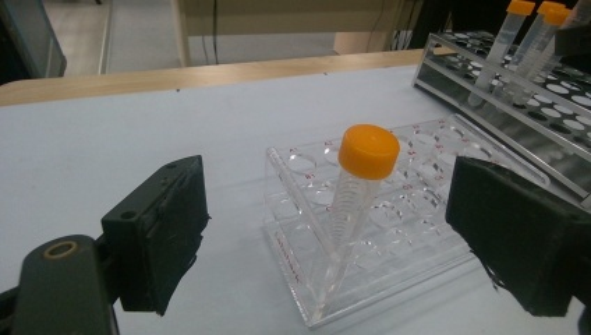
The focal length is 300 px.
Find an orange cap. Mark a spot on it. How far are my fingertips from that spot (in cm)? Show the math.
Where the fingertips would meet: at (322, 172), depth: about 11.2 cm
Orange cap: at (370, 147), depth: about 10.7 cm
Ahead = object depth - fingertip depth = 10.7 - 11.2 = -0.5 cm
Right of the fingertips: about 1.7 cm
Down from the fingertips: about -0.9 cm
Straight-line distance = sqrt(ahead^2 + right^2 + down^2) = sqrt((-0.5)^2 + 1.7^2 + (-0.9)^2) = 2.0 cm
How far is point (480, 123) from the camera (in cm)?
36.1
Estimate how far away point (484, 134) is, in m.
0.216
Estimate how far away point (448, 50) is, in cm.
40.0
